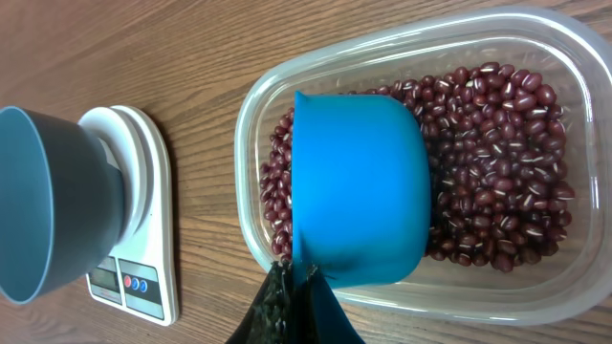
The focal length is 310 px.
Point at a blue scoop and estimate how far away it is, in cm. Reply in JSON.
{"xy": [360, 170], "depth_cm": 10.3}
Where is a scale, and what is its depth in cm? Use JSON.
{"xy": [130, 281], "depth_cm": 32.2}
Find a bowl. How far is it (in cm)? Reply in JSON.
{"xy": [528, 37], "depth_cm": 10.9}
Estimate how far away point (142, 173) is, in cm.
28.2
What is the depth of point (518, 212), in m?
0.129
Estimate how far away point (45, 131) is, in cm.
23.5
